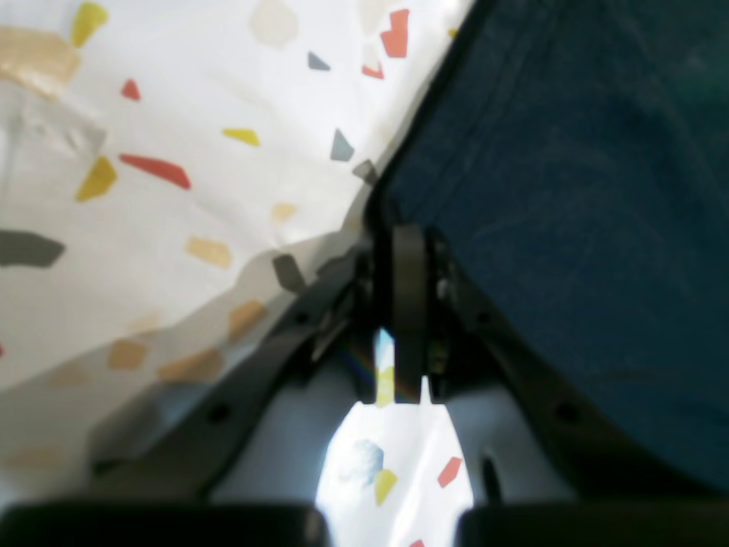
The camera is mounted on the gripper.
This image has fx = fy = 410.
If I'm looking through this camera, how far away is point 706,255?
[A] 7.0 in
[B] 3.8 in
A
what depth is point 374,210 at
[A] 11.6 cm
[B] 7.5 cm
A
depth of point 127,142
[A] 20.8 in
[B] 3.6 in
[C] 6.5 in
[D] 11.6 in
B
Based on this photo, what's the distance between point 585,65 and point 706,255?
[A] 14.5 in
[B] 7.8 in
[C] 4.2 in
C
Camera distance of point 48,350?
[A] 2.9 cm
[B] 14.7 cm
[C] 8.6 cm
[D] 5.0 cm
C
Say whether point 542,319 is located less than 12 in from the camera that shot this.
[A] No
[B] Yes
B
